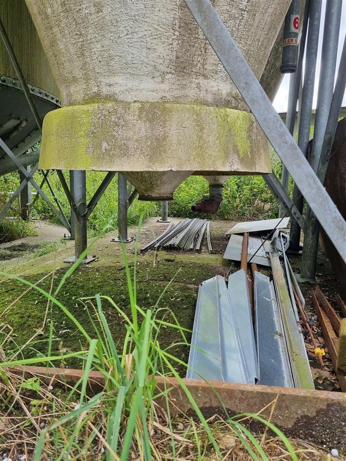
Which would the camera see as farther away: the bundle of metal strips or the base plate of leg at (82, 261)?
=> The bundle of metal strips.
